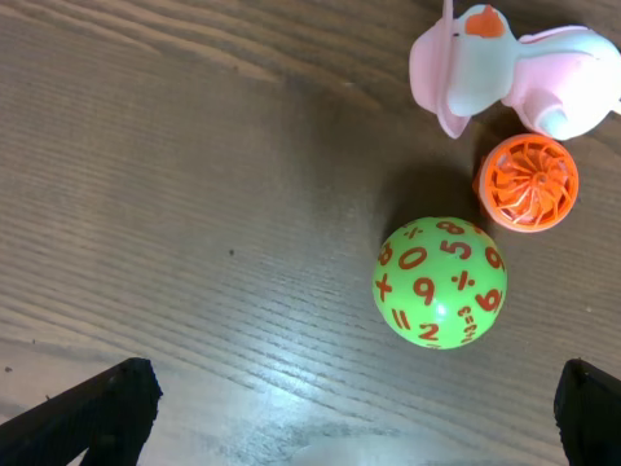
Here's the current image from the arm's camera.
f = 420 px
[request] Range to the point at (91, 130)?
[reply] roughly 26 cm
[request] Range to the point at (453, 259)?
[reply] roughly 18 cm
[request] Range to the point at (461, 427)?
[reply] roughly 24 cm
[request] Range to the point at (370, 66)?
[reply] roughly 24 cm
